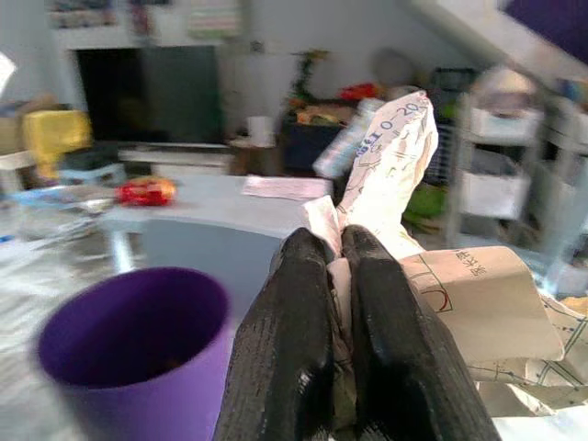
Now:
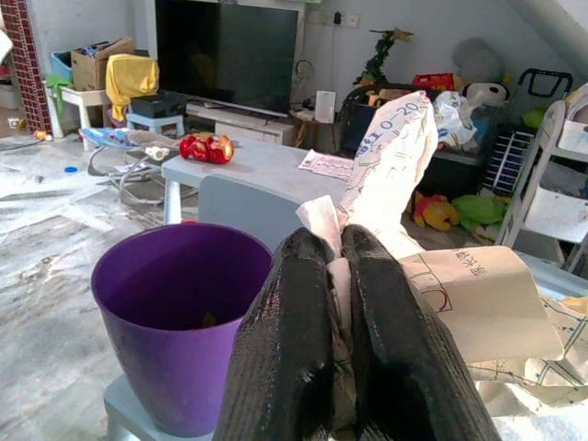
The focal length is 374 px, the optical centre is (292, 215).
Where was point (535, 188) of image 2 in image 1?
[466, 175]
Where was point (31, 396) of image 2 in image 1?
out of view
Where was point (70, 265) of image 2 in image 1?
[17, 341]
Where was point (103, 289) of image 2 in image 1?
[52, 359]
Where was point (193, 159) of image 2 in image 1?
[133, 205]
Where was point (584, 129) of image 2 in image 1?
[491, 113]
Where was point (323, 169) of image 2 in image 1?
[269, 192]
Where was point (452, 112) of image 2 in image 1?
hidden
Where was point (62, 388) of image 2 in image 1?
out of view
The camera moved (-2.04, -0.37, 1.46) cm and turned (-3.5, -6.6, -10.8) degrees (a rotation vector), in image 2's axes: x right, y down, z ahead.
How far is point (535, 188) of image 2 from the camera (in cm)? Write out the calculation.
In image 1: (466, 175)
Lens distortion: small
Without the rotation = (466, 175) rotated by (3.5, 6.6, 10.8) degrees = (530, 189)
Parallax in x = 530 - 535 = -5 px, too small to triangulate
Depth by eye ≈ 127.2 cm
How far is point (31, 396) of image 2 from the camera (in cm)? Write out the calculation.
In image 1: out of view, so can't triangulate
Depth by eye ≈ 96.8 cm
